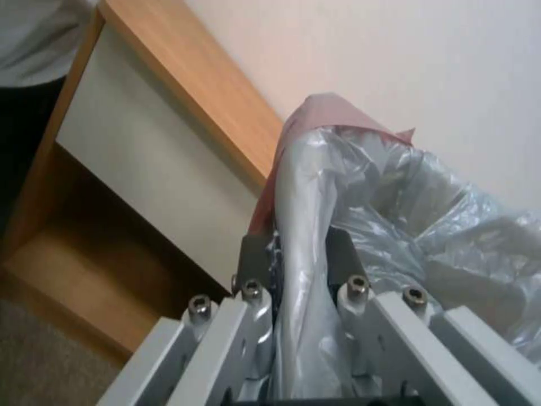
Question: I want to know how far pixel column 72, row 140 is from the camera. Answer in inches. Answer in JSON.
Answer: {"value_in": 14.2}

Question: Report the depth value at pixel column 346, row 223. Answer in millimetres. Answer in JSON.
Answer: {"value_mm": 162}

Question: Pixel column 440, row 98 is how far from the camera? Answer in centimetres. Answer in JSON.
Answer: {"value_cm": 65.3}

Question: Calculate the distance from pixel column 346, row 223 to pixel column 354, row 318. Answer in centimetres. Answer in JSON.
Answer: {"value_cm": 7.4}

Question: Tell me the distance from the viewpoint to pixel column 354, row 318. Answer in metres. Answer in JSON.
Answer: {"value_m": 0.093}

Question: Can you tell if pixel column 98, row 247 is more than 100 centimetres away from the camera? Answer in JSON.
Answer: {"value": false}

